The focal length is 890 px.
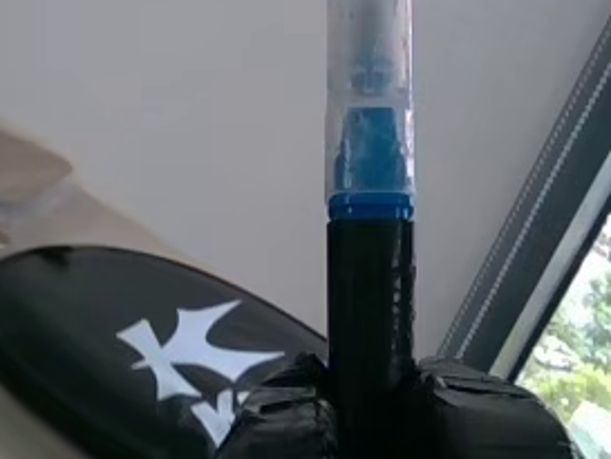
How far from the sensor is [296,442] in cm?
7.2

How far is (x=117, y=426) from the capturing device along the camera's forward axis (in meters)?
0.363

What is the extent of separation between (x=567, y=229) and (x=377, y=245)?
2.254 feet

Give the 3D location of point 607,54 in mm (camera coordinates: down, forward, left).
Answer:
(-139, 730, -243)

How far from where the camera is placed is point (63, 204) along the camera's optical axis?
604mm

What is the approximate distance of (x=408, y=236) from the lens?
9.5 cm

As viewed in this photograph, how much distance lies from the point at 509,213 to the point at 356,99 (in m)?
0.668

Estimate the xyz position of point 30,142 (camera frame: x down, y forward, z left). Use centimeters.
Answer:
(-5.8, 59.0, 18.5)

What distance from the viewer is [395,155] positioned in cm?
9.8

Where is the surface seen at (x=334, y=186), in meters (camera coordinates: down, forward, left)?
(-0.004, 0.096, -0.003)

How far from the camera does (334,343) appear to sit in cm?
9.0

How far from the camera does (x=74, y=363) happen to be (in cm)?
38.4

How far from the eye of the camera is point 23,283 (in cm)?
43.8

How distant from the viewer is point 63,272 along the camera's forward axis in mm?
468
